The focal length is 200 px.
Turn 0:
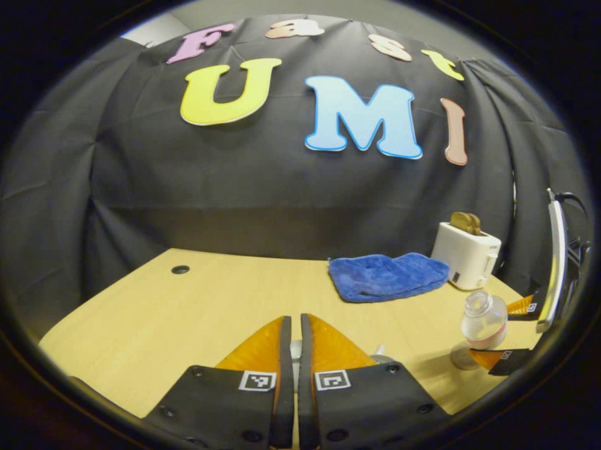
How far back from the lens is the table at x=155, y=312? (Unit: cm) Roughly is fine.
Approx. 31 centimeters.

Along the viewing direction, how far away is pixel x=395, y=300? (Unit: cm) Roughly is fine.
Approx. 42 centimeters.

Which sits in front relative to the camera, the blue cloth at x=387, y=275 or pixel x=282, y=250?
The blue cloth at x=387, y=275.

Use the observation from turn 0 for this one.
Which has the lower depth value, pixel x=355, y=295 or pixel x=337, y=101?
Pixel x=355, y=295.

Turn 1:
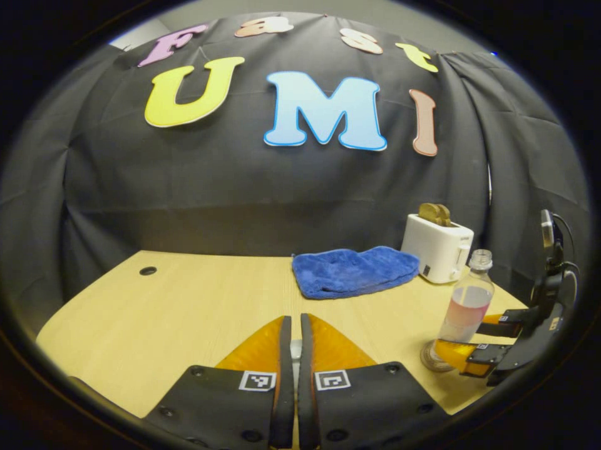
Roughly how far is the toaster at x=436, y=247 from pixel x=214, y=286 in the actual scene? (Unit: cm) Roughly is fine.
Approx. 59 centimeters.

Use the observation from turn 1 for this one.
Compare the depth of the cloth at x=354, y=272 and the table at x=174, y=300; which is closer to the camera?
The table.

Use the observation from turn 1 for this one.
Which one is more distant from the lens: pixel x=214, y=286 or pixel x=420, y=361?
Pixel x=214, y=286.

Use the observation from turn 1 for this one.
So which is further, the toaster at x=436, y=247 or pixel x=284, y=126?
Pixel x=284, y=126.

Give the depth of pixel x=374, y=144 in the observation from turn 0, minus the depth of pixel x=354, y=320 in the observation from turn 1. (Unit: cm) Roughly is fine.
20 centimeters.

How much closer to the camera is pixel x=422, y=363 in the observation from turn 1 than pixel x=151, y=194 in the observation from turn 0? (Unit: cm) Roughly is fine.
37 centimeters.

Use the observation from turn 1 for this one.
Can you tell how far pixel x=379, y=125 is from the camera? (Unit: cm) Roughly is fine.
Approx. 55 centimeters.

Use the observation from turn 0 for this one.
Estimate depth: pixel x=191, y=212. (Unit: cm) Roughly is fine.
Approx. 60 centimeters.

